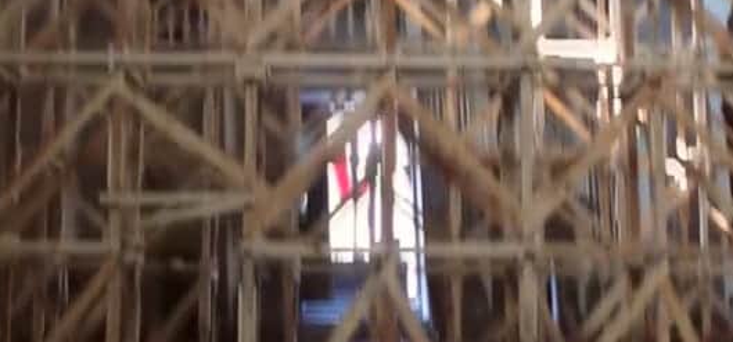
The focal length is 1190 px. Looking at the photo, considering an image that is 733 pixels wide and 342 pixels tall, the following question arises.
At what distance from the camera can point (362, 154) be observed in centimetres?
1247

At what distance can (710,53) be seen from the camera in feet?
32.1

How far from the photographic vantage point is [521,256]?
725 centimetres

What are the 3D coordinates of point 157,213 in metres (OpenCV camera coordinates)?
(-1.40, 0.29, 7.96)

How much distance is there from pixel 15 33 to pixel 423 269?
4.18m

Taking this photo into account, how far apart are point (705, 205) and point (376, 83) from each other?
4.02 meters

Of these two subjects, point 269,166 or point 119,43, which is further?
point 269,166

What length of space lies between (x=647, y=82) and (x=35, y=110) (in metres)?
5.57

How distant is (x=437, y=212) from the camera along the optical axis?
12.6 metres

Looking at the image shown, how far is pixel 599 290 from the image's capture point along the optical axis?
38.0ft

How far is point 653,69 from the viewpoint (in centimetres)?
753

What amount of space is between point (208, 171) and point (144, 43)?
151cm

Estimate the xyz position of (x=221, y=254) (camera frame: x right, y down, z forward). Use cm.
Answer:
(-132, 75, 1080)

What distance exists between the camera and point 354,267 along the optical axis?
461 inches

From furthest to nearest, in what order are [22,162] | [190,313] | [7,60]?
[190,313], [22,162], [7,60]

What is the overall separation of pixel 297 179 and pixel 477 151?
2.02 meters

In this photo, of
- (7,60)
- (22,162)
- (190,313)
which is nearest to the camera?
(7,60)

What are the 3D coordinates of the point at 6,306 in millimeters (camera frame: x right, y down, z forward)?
(-2523, 951, 8295)

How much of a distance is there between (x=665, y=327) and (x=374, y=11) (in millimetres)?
2846

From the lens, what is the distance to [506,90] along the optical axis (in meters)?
7.77

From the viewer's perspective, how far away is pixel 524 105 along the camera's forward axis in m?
7.31

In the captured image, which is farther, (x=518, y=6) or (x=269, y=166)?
(x=269, y=166)

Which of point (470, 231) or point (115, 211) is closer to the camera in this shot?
point (115, 211)
